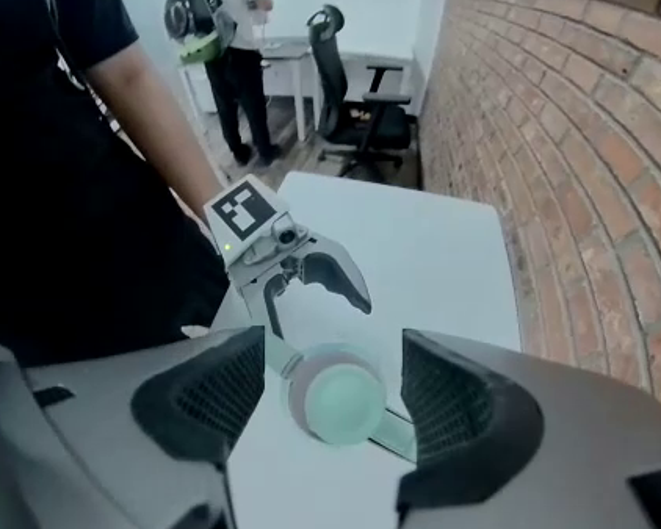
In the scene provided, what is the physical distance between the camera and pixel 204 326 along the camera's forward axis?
416mm

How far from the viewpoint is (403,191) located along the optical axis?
58.4 centimetres

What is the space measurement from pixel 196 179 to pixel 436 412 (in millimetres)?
364

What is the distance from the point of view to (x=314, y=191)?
0.592 meters

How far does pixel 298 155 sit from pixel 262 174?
342mm

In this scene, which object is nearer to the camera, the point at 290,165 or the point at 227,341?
the point at 227,341

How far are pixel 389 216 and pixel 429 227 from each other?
0.101m

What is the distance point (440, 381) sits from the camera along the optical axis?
7.9 cm

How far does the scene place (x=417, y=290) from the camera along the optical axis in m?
0.460

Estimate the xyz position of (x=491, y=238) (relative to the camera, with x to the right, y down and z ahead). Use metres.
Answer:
(0.389, -0.049, 0.506)

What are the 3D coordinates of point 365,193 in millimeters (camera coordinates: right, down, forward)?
(91, -182, 584)

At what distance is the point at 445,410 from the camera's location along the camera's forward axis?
0.247ft

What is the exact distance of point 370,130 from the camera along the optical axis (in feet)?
3.650

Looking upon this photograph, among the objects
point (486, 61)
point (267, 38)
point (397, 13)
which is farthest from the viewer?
point (267, 38)

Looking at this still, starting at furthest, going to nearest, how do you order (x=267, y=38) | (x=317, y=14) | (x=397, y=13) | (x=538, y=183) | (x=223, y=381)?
(x=267, y=38)
(x=397, y=13)
(x=317, y=14)
(x=538, y=183)
(x=223, y=381)

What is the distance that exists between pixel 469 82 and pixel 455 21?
0.680m

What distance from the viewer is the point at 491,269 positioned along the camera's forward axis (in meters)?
0.469

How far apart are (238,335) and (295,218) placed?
1.582ft

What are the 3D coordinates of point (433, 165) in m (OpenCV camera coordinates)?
(0.619, -0.576, 1.251)

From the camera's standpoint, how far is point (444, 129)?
107.5cm

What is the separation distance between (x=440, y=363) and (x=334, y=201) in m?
0.533

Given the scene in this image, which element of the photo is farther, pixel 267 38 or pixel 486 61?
pixel 267 38

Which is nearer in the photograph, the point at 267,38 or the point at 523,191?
the point at 523,191
